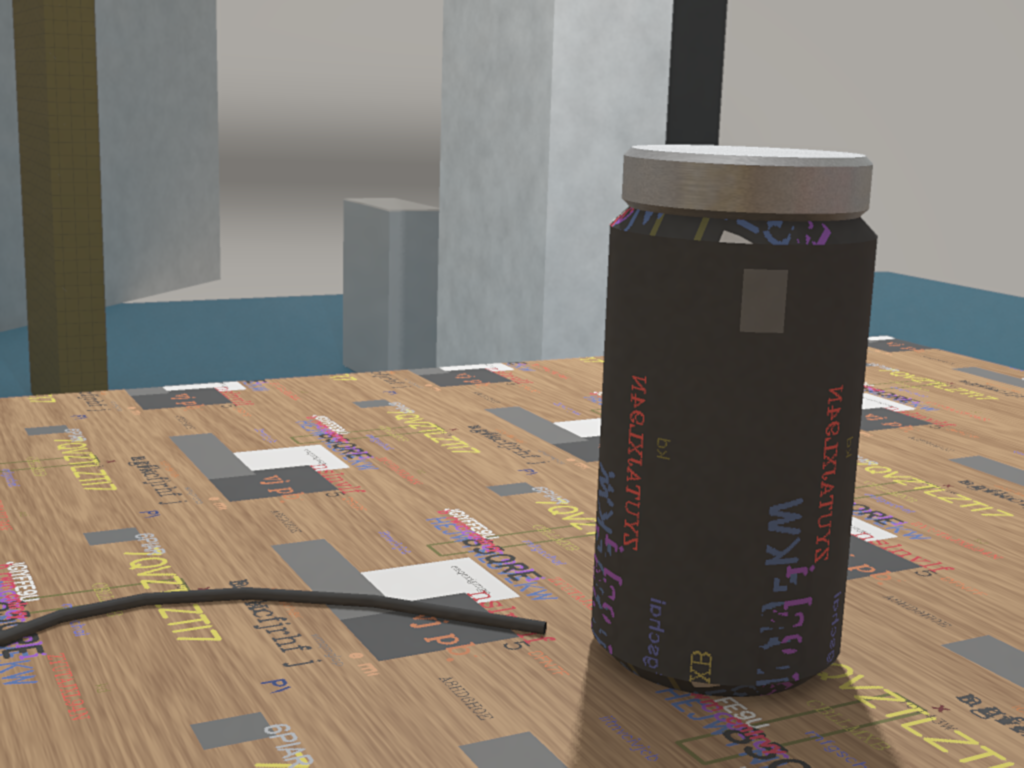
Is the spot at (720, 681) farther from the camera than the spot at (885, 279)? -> No.
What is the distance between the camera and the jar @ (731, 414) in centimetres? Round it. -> The depth is 32 cm.
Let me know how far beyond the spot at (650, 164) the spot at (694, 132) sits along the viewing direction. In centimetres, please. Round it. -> by 310 cm
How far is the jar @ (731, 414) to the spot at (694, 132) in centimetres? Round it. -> Straight line: 320 cm.
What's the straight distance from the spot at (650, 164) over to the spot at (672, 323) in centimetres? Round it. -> My estimate is 4 cm.
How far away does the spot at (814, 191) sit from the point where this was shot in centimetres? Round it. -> Maybe 31 cm.
